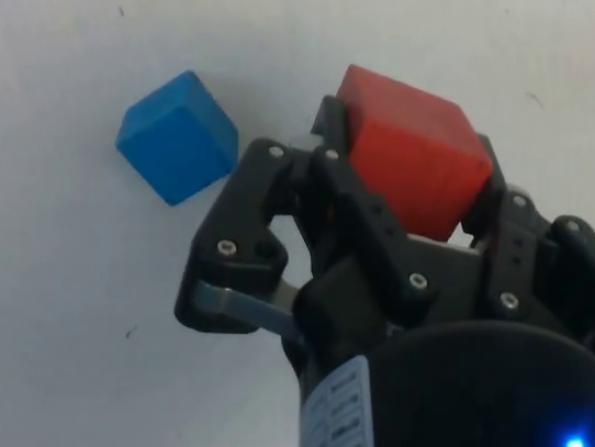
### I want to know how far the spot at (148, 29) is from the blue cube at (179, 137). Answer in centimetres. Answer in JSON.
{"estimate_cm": 6.9}

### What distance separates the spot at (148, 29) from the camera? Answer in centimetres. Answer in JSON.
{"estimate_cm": 39.4}

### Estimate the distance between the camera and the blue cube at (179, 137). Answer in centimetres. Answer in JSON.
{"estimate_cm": 37.7}

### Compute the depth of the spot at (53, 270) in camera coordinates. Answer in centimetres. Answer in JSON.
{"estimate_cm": 48.4}

